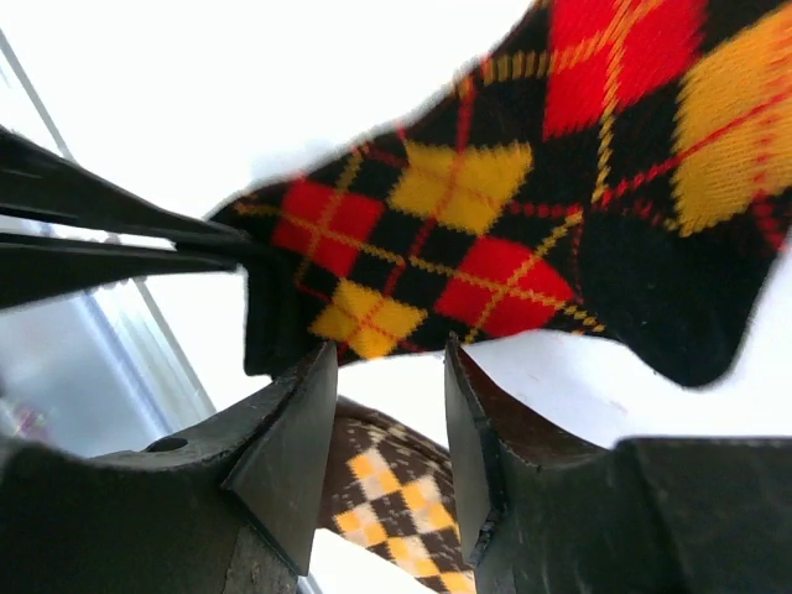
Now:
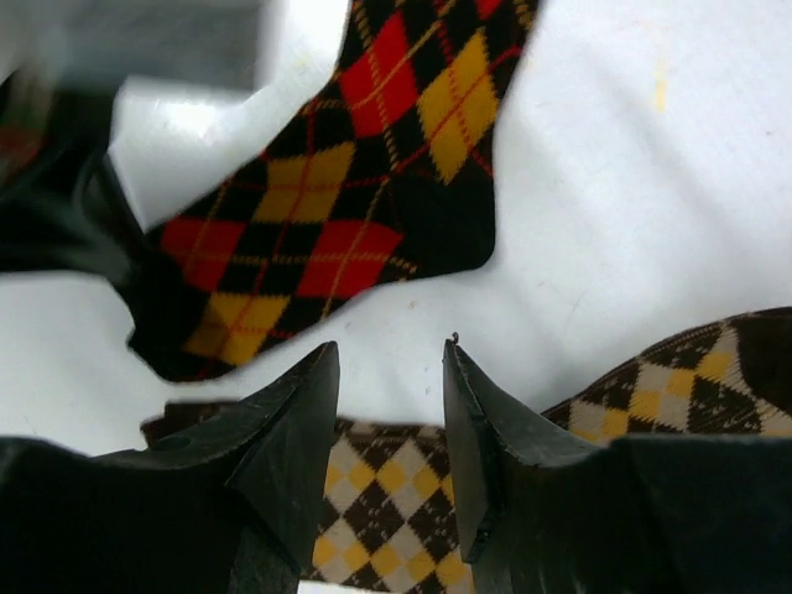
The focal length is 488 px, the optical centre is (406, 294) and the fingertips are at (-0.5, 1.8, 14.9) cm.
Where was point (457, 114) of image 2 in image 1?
[759, 122]
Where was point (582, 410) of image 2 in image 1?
out of view
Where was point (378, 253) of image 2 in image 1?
[548, 296]
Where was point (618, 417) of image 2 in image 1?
out of view
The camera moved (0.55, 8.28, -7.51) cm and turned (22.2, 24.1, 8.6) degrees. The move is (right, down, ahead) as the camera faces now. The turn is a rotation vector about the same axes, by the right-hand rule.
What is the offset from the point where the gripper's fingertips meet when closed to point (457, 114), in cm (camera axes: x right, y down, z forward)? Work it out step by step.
Match in image 1: (759, 122)
Lens distortion: small
Without the rotation = (759, 122) rotated by (-22.2, -24.1, -8.6) degrees = (486, 305)
Parallax in y = 305 − 114 = 191 px
Pixels from centre = 305 − 294 = 11 px
Depth = (focal length × move down − pixels from centre × move ahead) ÷ parallax = (488 × 8.28 − 11 × (-7.51)) ÷ 191 = (4040.64 − (-82.61)) ÷ 191 = 4123.25 ÷ 191 = 21.6 cm
Right of the camera = (x − centre x) × depth ÷ focal length = (457 − 406) × 21.6 ÷ 488 = 2.3 cm
Down from the camera = (y − centre y) × depth ÷ focal length = (114 − 294) × 21.6 ÷ 488 = -8.0 cm
Offset = (right, down, depth) − fingertips = (2.3, -8.0, 21.6) − (-0.5, 1.8, 14.9) = (2.8, -9.8, 6.7) cm
If I closed now, would that point be between the fingertips? no
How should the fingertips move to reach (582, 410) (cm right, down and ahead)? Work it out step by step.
Match in image 1: out of view, so can't triangulate
Estimated depth ≈ 20.1 cm
Right of the camera = (x − centre x) × depth ÷ focal length = (582 − 406) × 20.1 ÷ 488 = 7.2 cm
Down from the camera = (y − centre y) × depth ÷ focal length = (410 − 294) × 20.1 ÷ 488 = 4.8 cm
Offset = (right, down, depth) − fingertips = (7.2, 4.8, 20.1) − (-0.5, 1.8, 14.9) = (7.7, 3.0, 5.2) cm
If I closed now, would that point be between the fingertips? no
